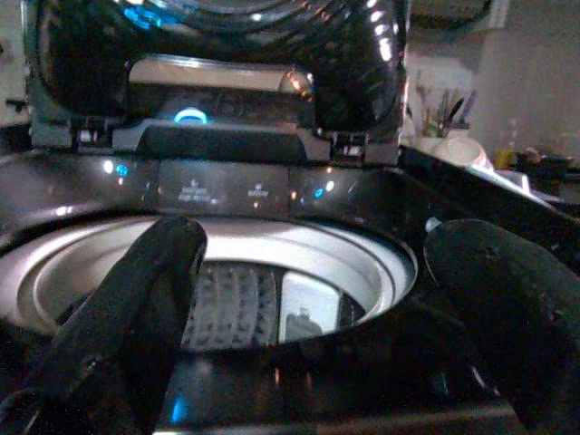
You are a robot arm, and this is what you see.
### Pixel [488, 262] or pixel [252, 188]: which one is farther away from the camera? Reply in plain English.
I think pixel [252, 188].

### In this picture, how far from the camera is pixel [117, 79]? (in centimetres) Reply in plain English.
Somewhere near 46.6 centimeters.

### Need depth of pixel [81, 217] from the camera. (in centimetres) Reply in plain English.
It's about 48.1 centimeters away.

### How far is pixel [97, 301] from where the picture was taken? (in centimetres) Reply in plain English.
Around 6.6 centimeters.

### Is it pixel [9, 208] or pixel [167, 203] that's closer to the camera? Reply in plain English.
Pixel [9, 208], by the look of it.

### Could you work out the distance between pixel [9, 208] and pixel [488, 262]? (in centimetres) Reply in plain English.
Approximately 49.8 centimeters.

